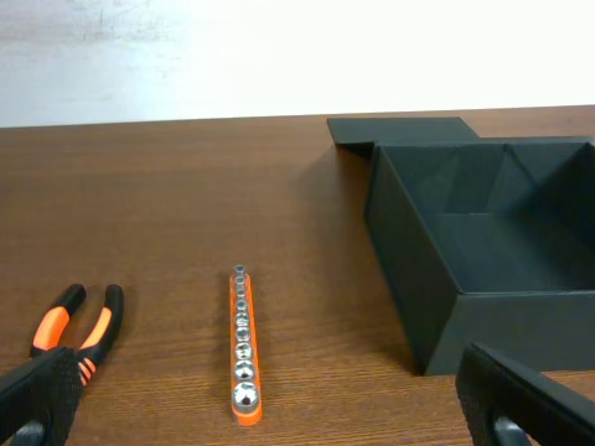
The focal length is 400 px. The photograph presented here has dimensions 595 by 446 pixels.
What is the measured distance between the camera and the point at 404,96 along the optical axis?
627 millimetres

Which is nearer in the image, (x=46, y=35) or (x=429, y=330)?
(x=429, y=330)

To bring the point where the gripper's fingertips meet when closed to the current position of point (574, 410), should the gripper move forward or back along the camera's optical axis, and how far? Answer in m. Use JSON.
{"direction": "back", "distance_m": 0.030}

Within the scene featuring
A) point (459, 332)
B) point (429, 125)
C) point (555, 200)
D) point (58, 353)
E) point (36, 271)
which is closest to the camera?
point (58, 353)

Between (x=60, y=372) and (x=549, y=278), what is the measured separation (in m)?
0.378

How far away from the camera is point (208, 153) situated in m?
0.515

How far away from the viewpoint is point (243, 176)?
0.470m

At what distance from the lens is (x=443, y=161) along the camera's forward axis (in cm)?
38.0

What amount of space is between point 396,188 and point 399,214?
22 millimetres

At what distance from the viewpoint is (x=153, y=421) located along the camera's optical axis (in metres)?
0.239

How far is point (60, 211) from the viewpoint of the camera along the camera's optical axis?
1.323ft

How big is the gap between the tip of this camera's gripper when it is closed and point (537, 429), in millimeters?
54

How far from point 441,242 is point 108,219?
0.326m

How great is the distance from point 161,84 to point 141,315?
0.380m

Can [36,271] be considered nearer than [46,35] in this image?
Yes

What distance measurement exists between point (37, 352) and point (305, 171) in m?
0.328

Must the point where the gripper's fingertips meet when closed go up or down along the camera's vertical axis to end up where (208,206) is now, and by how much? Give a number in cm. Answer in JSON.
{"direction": "up", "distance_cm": 5.2}

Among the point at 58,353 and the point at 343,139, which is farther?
the point at 343,139

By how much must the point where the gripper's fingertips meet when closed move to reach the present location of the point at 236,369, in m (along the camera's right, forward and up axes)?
(-0.031, 0.152, -0.057)

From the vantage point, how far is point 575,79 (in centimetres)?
65.6

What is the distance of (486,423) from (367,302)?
237 mm

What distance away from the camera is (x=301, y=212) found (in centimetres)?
41.7

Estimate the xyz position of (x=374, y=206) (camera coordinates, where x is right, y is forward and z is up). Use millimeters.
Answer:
(71, 381, 16)

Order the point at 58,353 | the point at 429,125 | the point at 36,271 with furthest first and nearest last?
1. the point at 429,125
2. the point at 36,271
3. the point at 58,353

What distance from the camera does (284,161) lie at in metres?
0.500

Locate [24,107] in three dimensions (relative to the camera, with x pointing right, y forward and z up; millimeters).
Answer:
(-392, 548, 166)

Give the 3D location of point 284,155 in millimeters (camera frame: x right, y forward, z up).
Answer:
(-17, 515, 86)
